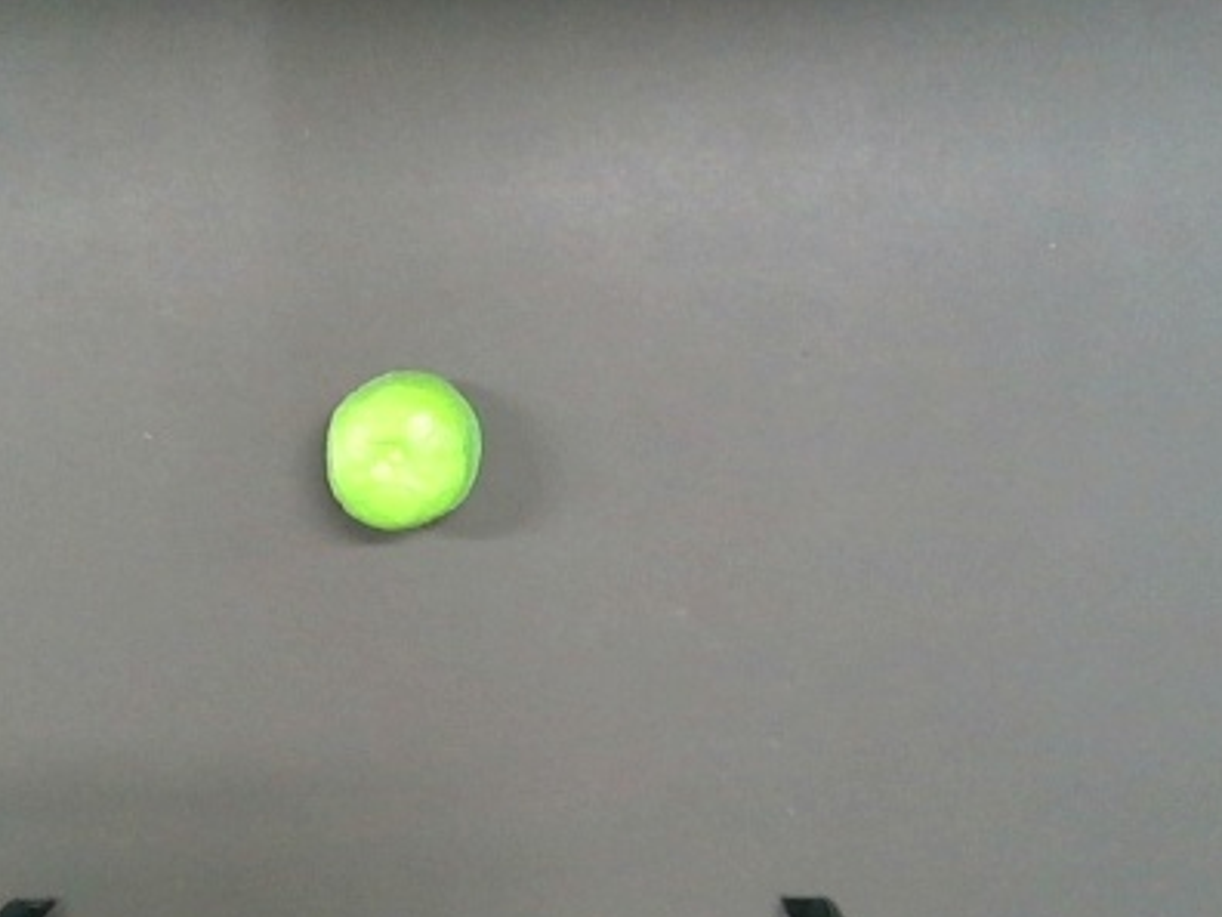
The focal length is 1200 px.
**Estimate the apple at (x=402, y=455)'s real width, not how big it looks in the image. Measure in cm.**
7.4 cm

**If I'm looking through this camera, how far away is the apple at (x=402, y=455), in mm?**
547 mm

